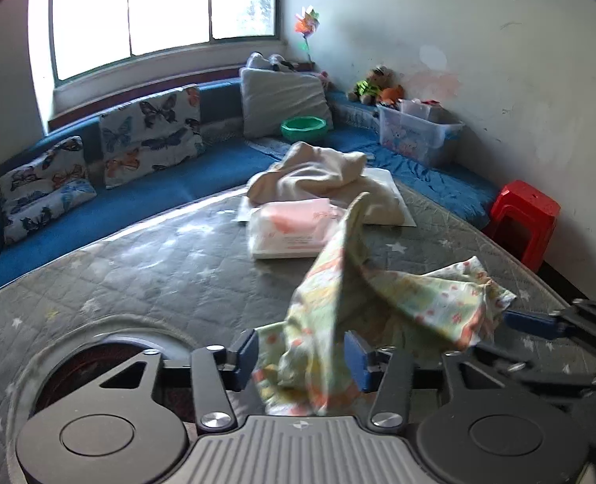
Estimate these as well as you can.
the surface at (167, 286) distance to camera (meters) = 0.352
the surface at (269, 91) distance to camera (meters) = 1.708
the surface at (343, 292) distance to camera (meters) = 0.293
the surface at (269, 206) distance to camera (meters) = 0.381
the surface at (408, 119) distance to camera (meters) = 1.372
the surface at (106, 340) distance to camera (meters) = 0.282
